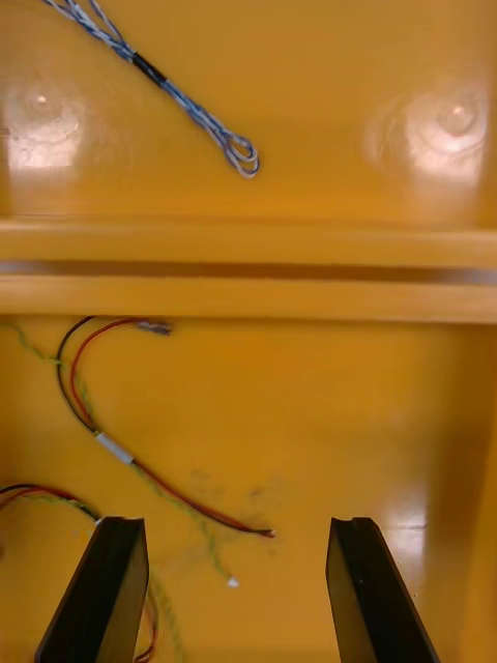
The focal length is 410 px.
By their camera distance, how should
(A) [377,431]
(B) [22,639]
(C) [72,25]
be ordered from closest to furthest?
(C) [72,25], (A) [377,431], (B) [22,639]

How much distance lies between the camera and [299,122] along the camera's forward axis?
0.202 m

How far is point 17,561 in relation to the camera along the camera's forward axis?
9.68 inches

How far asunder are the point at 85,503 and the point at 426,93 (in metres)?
0.289

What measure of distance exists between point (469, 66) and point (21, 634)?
1.359ft

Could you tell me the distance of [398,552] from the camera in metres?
0.251

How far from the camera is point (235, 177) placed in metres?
0.207

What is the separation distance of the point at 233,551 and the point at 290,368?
120 millimetres

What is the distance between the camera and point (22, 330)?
0.220 m

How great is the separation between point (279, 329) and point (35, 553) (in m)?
0.200

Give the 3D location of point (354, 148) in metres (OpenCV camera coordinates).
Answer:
(0.058, -0.092, 0.205)

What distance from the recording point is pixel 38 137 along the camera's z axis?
20.1 centimetres

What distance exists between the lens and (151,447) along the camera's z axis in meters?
0.234

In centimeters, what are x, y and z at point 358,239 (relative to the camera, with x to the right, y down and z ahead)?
(4.4, -3.4, 15.2)

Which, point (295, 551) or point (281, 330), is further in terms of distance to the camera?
point (295, 551)

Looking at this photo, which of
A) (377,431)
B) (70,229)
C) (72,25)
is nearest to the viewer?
(70,229)

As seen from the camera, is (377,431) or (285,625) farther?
(285,625)

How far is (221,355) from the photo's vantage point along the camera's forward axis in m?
0.225

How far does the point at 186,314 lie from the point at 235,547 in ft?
0.546

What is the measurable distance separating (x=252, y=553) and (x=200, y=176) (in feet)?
0.721

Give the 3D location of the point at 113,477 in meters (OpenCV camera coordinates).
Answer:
(-0.073, 0.085, 0.237)

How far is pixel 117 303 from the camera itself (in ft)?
0.506
